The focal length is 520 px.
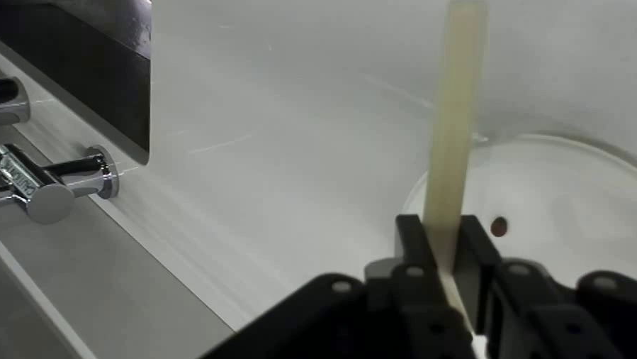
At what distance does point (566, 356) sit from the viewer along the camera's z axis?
8.7cm

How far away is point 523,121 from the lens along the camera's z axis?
22.5 cm

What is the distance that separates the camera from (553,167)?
213 mm

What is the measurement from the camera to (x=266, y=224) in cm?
37.5

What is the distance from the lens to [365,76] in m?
0.28

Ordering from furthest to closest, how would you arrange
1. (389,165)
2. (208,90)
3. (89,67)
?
(89,67), (208,90), (389,165)

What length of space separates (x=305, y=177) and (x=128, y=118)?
0.33 m

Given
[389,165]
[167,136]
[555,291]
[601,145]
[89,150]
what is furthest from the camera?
[89,150]

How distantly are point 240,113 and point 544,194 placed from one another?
0.703ft

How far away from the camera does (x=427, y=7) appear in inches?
9.60

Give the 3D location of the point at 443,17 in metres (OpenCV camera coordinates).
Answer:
(0.058, -0.075, 0.239)

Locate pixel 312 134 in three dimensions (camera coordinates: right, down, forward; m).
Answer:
(-0.003, -0.027, 0.319)

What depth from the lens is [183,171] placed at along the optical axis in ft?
1.44

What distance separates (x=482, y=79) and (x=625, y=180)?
0.07m

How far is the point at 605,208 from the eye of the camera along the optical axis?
0.21 meters

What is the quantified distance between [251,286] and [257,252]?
0.115 feet

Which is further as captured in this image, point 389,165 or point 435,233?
point 389,165

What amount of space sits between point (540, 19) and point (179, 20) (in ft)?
0.87

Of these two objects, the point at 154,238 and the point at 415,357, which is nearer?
the point at 415,357

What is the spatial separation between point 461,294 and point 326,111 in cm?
17.1

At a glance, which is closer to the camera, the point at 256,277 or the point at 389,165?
the point at 389,165

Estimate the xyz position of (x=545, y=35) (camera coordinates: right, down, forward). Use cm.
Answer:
(9.3, -5.9, 21.0)

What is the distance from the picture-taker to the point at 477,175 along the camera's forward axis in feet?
0.78
